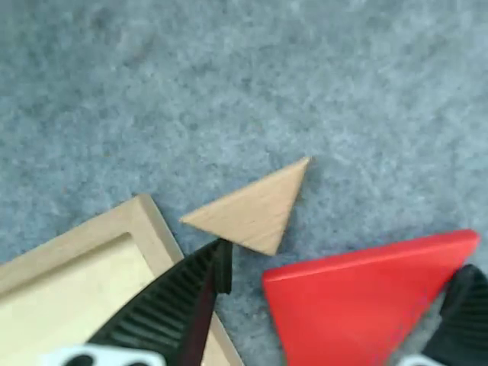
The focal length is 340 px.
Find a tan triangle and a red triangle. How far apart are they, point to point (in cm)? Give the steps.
Tan triangle: at (249, 216), depth ≈ 10.8 cm
Red triangle: at (345, 309), depth ≈ 10.8 cm
Offset across the image ≈ 4.1 cm
Depth offset = 10.8 − 10.8 = 0.0 cm
Total distance = √(offset across the image² + depth offset²) = √(4.1² + 0.0²) = 4.1 cm
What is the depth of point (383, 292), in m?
0.10
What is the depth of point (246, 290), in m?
0.12
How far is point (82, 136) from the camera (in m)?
0.13
